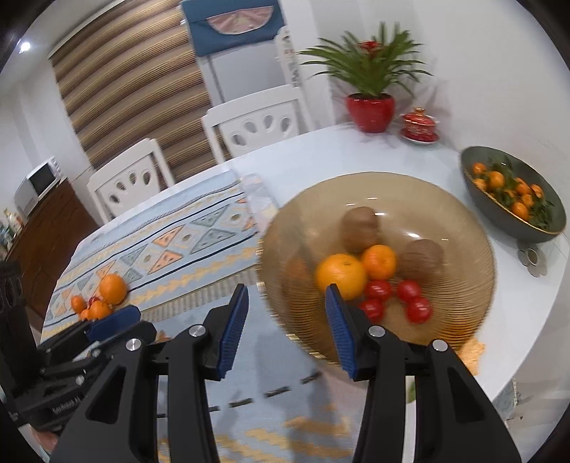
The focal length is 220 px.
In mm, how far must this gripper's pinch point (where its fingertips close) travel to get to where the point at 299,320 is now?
102

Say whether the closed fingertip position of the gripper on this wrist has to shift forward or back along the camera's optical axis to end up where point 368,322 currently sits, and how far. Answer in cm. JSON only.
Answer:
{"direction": "back", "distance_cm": 4.5}

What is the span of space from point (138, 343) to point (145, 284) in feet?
1.086

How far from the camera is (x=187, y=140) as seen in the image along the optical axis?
1.615m

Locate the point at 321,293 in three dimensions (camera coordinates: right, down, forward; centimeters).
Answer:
(4.2, 6.6, 24.2)

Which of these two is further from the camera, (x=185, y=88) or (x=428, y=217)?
(x=185, y=88)

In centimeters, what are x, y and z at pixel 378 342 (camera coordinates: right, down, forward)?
(3.4, 4.0, 6.9)

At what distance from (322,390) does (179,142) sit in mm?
1944

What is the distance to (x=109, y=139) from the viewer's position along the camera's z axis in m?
1.292

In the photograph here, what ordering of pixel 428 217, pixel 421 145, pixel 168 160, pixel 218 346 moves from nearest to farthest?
pixel 218 346
pixel 428 217
pixel 421 145
pixel 168 160

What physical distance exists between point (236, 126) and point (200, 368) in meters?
0.756

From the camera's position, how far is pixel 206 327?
0.078 meters

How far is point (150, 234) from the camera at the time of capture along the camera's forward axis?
42.2 centimetres

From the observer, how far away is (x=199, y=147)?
5.532ft

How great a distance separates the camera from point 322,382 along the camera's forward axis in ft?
0.573

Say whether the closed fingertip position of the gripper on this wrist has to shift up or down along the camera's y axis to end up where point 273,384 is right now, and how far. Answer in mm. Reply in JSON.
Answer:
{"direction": "down", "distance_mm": 112}

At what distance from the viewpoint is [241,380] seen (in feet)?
0.631

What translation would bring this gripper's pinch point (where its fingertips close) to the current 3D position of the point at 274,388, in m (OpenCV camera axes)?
(-0.012, 0.115, 0.051)

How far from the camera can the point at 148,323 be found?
122mm

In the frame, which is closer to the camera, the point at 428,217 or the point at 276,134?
the point at 428,217

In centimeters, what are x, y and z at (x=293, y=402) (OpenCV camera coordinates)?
(0.7, 16.0, 16.5)

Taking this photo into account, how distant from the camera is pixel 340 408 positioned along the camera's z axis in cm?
15.2

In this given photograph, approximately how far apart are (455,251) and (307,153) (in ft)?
1.428

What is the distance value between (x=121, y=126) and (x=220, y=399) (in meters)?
2.016

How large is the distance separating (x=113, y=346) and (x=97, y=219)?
2236 mm

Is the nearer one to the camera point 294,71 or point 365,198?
point 365,198

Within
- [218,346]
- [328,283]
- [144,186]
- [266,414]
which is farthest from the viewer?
[144,186]
